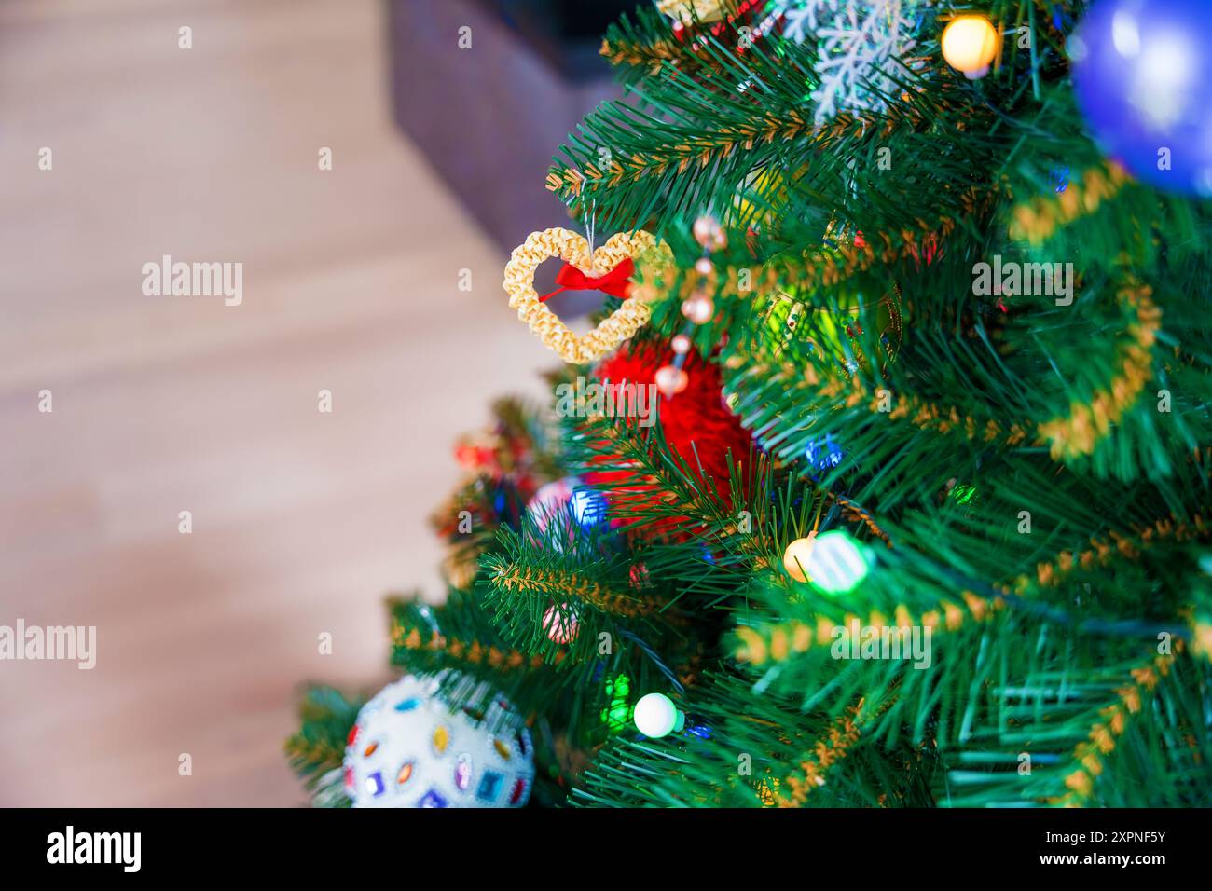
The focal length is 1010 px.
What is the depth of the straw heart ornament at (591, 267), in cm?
50.4
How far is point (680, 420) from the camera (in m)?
0.54
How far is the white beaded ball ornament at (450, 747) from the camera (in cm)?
60.4
